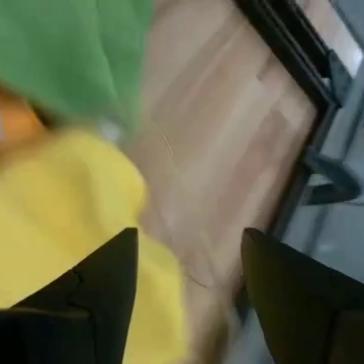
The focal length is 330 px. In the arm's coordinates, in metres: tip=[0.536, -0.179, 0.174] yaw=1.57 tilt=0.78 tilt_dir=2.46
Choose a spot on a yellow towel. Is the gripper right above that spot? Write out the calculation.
Yellow towel: at (36, 233)
Spot straight below the gripper: (59, 248)
Offset right in the picture ≈ -0.031 m
Offset up in the picture ≈ 0.007 m
Picture right, in the arm's axes = (cos(yaw), sin(yaw)) = (cos(1.57), sin(1.57)) = (0.001, 1.000)
Picture up, in the arm's axes = (-sin(yaw), cos(yaw)) = (-1.000, 0.001)
Move = offset right × picture right + offset up × picture up = -0.031 × (0.001, 1.000) + 0.007 × (-1.000, 0.001) = (-0.007, -0.031) m
New position = tip + move = (0.536, -0.179) + (-0.007, -0.031) = (0.529, -0.210) m
Distance to move = √((-0.007)² + (-0.031)²) = 0.032 m
Lined up (within 0.02 m)? 0.032 ≥ 0.02, so no
